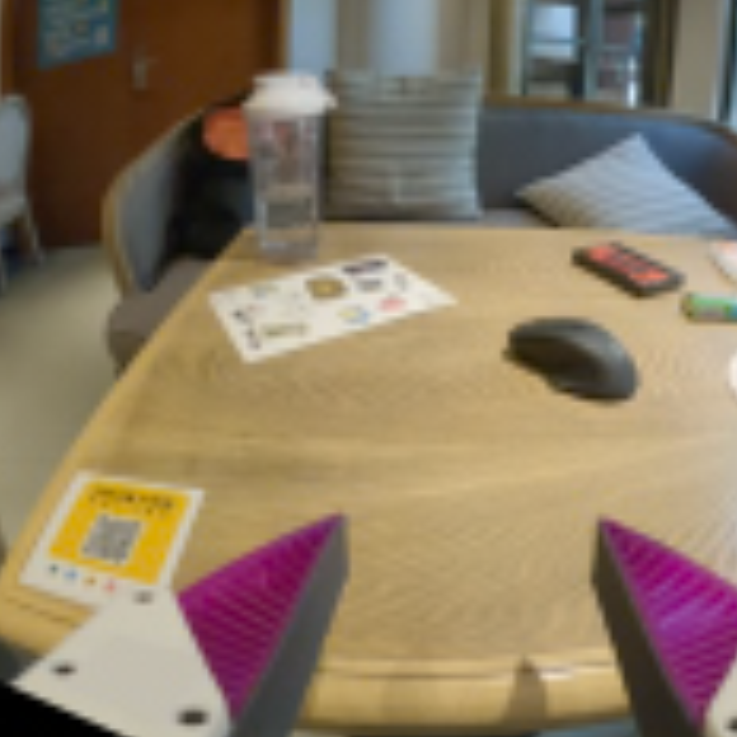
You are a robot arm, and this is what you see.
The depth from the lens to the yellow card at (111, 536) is 30 cm.
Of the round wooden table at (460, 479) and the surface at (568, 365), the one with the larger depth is the surface at (568, 365).
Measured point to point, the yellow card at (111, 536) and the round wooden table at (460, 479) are 22 cm apart.
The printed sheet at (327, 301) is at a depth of 57 cm.
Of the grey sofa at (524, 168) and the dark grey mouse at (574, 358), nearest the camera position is the dark grey mouse.
